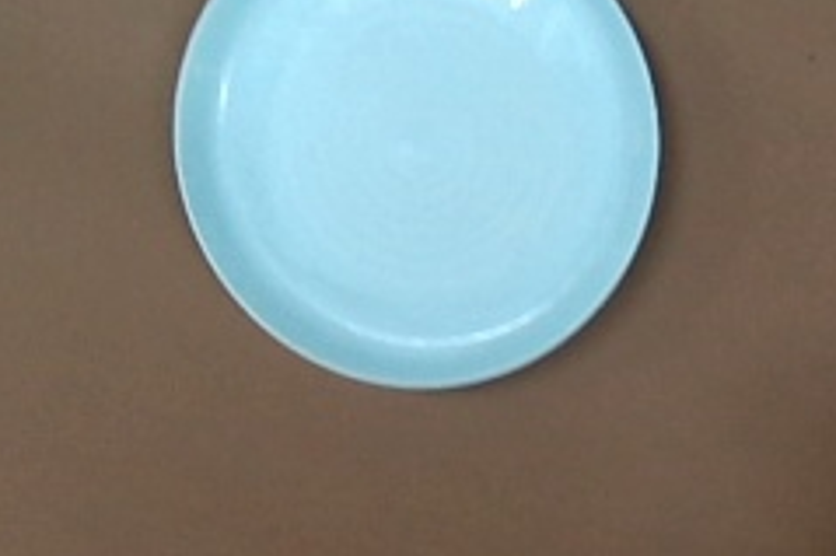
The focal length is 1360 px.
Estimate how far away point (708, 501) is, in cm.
55.6
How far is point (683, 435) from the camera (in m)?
0.550
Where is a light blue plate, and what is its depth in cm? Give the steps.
Pixel: (414, 85)
Edge pixels: (176, 138), (655, 138)
Size in pixels = 655 - 176 = 479 px
Physical size ~ 18.4 cm
Depth = focal length * physical size / size in pixels = 1360 * 18.4 / 479 = 52.2 cm
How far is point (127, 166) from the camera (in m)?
0.540
